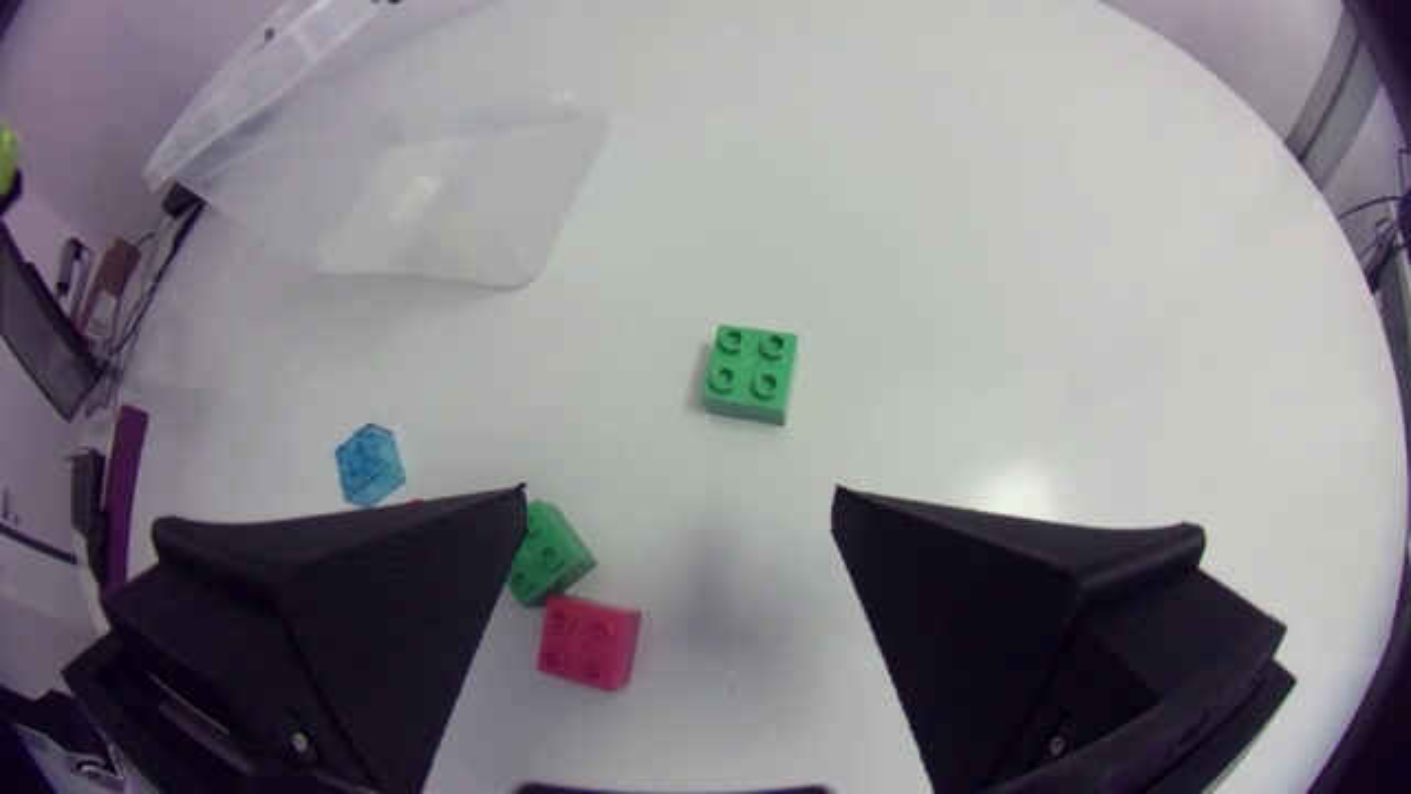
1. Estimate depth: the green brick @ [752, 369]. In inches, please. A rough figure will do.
Roughly 7 in.
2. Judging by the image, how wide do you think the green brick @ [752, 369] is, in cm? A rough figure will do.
Roughly 3 cm.
